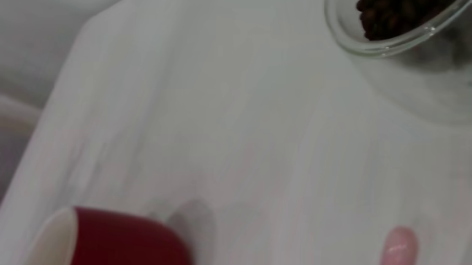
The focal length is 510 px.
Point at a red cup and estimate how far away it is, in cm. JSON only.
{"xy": [83, 243], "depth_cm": 29.6}
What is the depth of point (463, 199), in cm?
21.3
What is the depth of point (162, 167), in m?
0.425
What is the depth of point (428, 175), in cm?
23.0
